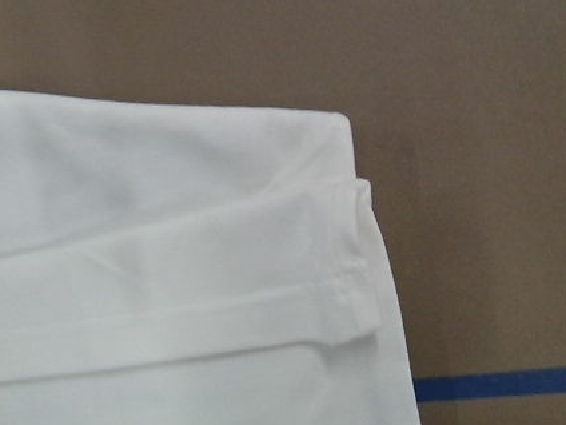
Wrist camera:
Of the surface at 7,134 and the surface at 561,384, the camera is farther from the surface at 7,134.
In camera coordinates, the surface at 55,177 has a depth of 10.5 inches.
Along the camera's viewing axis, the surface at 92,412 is 10.5 inches out.
